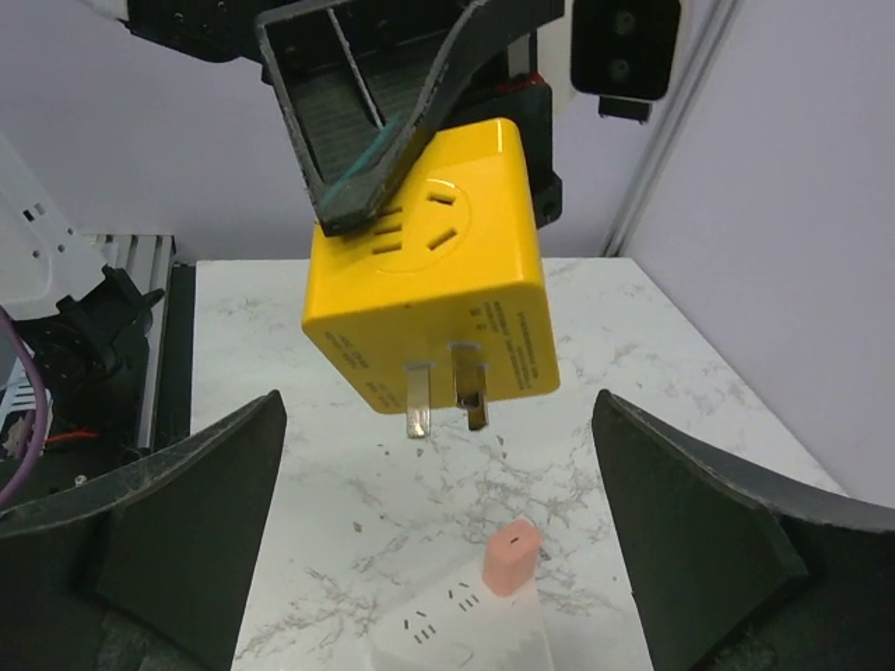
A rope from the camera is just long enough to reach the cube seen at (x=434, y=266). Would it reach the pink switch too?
no
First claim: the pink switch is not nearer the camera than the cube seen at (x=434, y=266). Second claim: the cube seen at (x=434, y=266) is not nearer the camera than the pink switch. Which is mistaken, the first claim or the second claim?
the second claim
